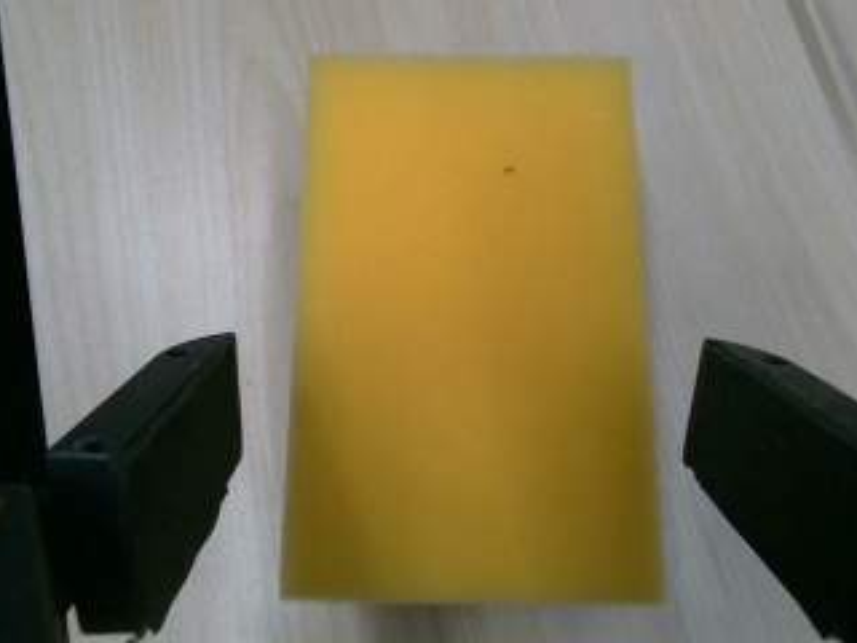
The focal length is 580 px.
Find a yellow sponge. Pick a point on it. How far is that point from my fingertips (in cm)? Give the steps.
Where the fingertips would meet: at (452, 355), depth ≈ 11.2 cm
Yellow sponge: at (472, 494), depth ≈ 10.6 cm
Ahead = object depth − fingertip depth = 10.6 − 11.2 = -0.6 cm
Right of the fingertips ≈ 0.3 cm
Down from the fingertips ≈ 2.5 cm
Total distance = √(ahead² + right² + down²) = √((-0.6)² + 0.3² + 2.5²) = 2.6 cm
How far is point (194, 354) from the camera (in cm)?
8.6
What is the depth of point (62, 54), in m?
0.16
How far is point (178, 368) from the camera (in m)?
0.08
